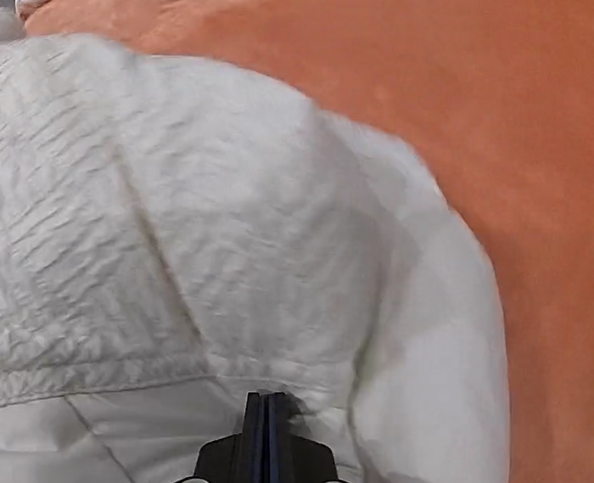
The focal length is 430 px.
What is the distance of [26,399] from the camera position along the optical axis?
0.356 ft

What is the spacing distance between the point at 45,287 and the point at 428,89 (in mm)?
265

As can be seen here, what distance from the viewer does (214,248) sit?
4.98 inches

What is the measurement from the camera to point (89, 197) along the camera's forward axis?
0.127 meters

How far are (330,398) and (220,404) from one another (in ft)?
0.112

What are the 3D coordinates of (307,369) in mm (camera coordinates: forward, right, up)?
(123, 3, -37)

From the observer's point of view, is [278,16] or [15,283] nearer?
[15,283]

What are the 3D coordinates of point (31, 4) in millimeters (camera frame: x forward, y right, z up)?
(751, -597, 579)

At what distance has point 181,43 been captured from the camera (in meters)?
0.412

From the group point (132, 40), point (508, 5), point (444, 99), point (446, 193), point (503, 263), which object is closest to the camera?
point (503, 263)

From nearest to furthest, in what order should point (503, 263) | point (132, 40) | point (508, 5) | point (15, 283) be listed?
point (15, 283) < point (503, 263) < point (508, 5) < point (132, 40)

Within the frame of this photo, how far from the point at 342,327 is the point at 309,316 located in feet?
0.034

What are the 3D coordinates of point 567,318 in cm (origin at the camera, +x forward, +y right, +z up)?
(17.3, 12.9, -3.2)

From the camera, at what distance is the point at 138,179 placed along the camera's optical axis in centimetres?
13.2

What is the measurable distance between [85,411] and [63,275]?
0.042 meters

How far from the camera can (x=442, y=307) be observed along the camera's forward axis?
5.00 inches

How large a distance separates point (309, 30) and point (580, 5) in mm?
290

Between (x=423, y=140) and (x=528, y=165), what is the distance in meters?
0.067

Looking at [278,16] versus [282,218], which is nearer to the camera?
[282,218]

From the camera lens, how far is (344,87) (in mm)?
302

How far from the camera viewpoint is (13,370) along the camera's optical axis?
0.362 feet

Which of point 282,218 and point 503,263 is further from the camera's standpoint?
point 503,263

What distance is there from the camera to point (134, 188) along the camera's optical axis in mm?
130
